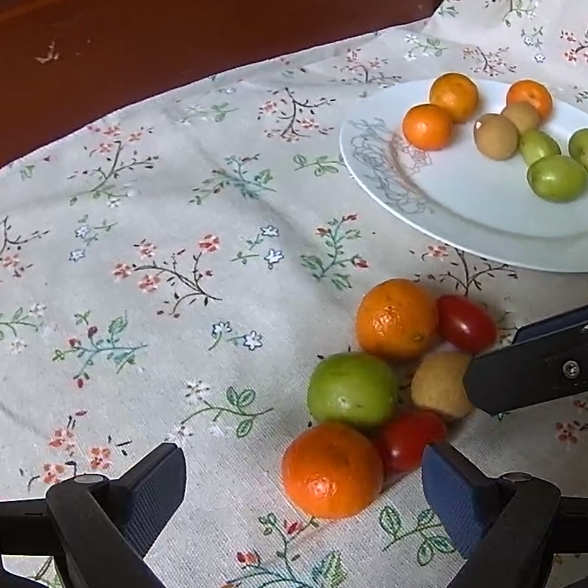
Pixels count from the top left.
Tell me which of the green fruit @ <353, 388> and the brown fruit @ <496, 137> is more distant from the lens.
the brown fruit
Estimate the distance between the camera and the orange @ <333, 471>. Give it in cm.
16.5cm
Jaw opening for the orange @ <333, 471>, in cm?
3.3cm
